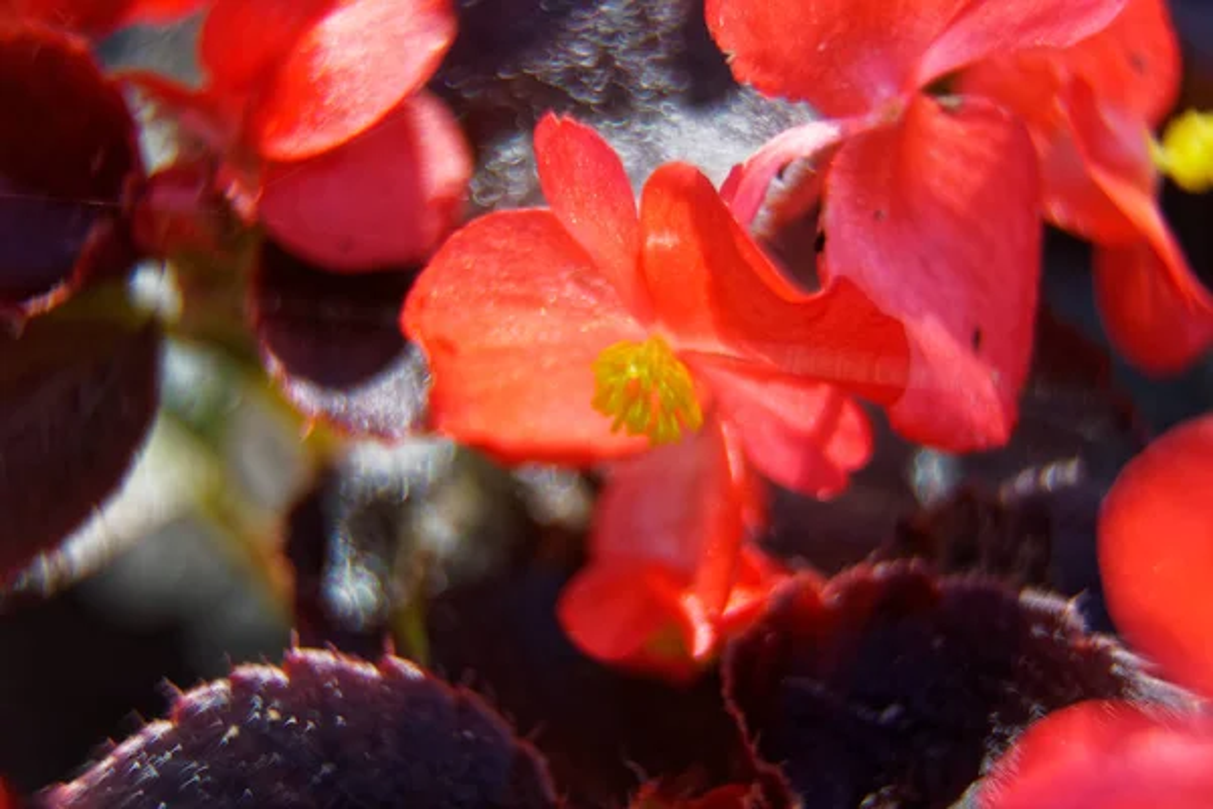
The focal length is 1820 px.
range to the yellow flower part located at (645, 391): 88mm
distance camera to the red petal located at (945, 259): 87mm
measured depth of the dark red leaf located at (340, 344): 96mm
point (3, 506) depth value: 91mm
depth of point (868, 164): 88mm
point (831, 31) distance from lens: 87mm
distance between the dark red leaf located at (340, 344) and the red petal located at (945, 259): 32mm
